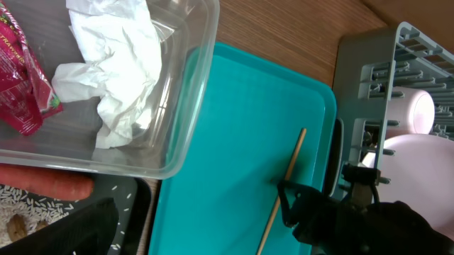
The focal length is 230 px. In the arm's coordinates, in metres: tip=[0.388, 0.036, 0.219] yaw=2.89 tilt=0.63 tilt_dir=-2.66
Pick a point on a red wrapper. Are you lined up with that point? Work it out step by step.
Red wrapper: pixel (29, 99)
Where the gripper would land, going straight down: (143, 145)
Offset right in the picture ~ -0.106 m
Offset up in the picture ~ 0.052 m
Picture right, in the arm's axes = (cos(yaw), sin(yaw)) = (cos(2.89), sin(2.89)) = (-0.969, 0.249)
Picture up, in the arm's axes = (-sin(yaw), cos(yaw)) = (-0.249, -0.969)
Move = offset right * picture right + offset up * picture up = -0.106 * (-0.969, 0.249) + 0.052 * (-0.249, -0.969) = (0.090, -0.077) m
Goal = tip + move = (0.388, 0.036) + (0.090, -0.077) = (0.478, -0.041) m
Length of the move = sqrt(0.090**2 + (-0.077)**2) = 0.118 m
Lined up (within 0.02 m)? 0.118 >= 0.02, so no
